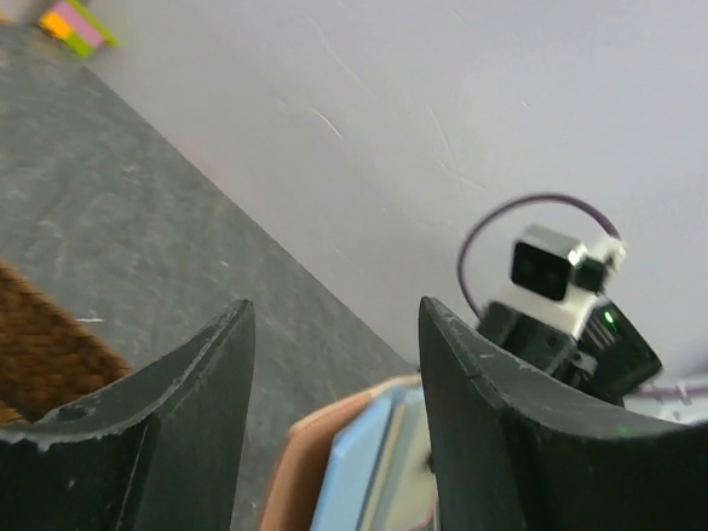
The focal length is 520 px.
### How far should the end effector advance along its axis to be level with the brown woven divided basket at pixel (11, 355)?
Still 5.6 cm.

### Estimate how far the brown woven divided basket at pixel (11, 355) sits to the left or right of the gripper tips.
Estimate: 18.3 cm to the left.

